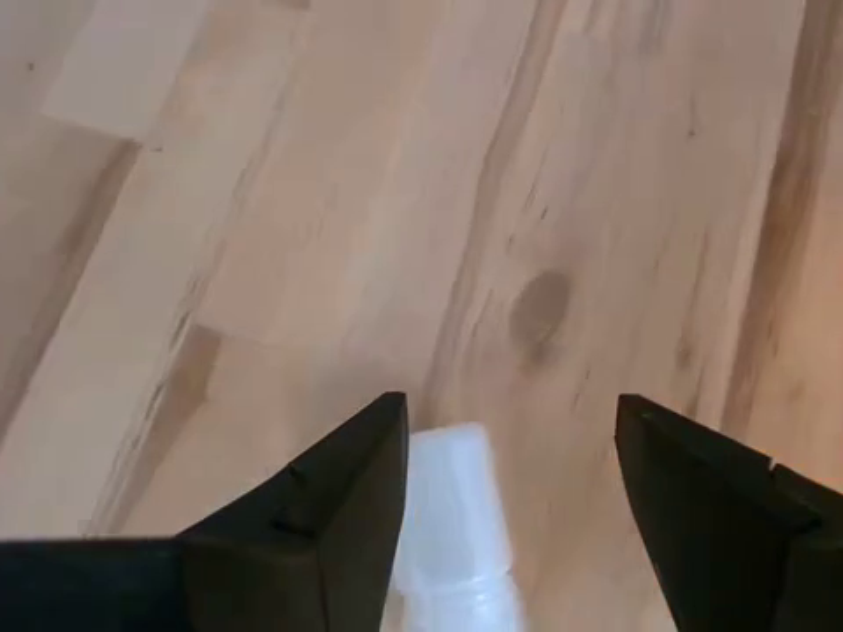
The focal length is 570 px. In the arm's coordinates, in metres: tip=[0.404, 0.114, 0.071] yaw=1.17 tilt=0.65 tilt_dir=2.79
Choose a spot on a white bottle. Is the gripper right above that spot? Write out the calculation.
White bottle: at (457, 529)
Going straight down, the gripper lands at: (510, 442)
Gap right in the picture ≈ -0.016 m
Gap up in the picture ≈ -0.025 m
Picture right, in the arm's axes = (cos(yaw), sin(yaw)) = (cos(1.17), sin(1.17)) = (0.390, 0.921)
Picture up, in the arm's axes = (-sin(yaw), cos(yaw)) = (-0.921, 0.390)
Move = gap right * picture right + gap up * picture up = -0.016 * (0.390, 0.921) + (-0.025) * (-0.921, 0.390) = (0.017, -0.024) m
New position = tip + move = (0.404, 0.114) + (0.017, -0.024) = (0.421, 0.090) m
Length of the move = sqrt(0.017^2 + (-0.024)^2) = 0.029 m
Lined up (within 0.02 m)? 0.029 >= 0.02, so no
